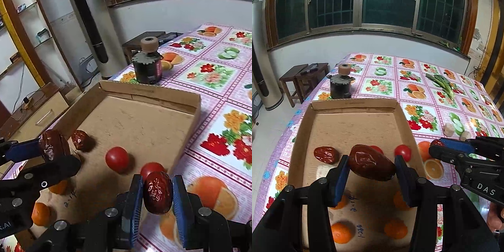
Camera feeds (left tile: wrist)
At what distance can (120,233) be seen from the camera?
0.224 feet

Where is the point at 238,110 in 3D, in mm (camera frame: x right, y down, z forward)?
(172, -26, 223)

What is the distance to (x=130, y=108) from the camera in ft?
0.980

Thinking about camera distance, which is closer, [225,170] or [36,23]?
[225,170]

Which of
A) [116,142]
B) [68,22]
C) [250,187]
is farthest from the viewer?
[68,22]

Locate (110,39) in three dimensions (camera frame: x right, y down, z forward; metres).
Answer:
(-0.206, -0.981, 1.774)

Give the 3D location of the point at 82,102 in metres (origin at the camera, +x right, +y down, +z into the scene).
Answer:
(-0.083, -0.045, 0.315)

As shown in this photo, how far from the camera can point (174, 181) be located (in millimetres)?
106

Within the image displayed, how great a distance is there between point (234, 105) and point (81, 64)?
214.0 cm

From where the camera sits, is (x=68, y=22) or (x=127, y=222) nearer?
(x=127, y=222)

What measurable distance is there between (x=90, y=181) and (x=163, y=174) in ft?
0.455

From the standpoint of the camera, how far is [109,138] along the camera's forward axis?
26.5cm

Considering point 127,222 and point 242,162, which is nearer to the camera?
point 127,222

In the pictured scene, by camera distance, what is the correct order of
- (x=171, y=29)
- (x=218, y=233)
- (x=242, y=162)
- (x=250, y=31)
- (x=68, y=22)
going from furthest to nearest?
(x=68, y=22)
(x=171, y=29)
(x=250, y=31)
(x=242, y=162)
(x=218, y=233)

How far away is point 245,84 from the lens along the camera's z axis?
0.835 ft

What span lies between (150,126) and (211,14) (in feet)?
4.232

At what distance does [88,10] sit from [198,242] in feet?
6.217

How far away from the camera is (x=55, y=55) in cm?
180.8

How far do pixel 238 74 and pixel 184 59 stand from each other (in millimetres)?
142

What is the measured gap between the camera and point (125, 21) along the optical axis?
1.753 meters

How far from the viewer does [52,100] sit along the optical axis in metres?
1.639

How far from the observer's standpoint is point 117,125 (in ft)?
0.916

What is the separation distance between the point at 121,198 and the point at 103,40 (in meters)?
1.933
